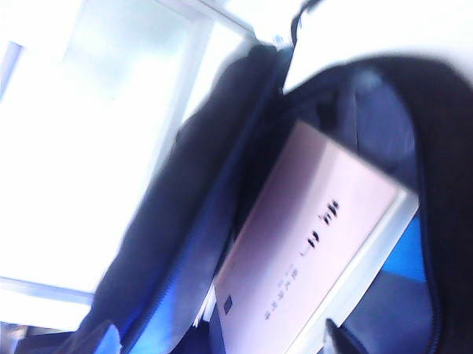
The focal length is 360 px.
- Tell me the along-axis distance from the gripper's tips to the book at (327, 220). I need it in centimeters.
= 15.3
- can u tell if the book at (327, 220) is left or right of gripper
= right
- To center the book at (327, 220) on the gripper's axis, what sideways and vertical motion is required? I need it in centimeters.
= 5.9 right; 7.8 down
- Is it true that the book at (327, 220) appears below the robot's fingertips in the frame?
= no
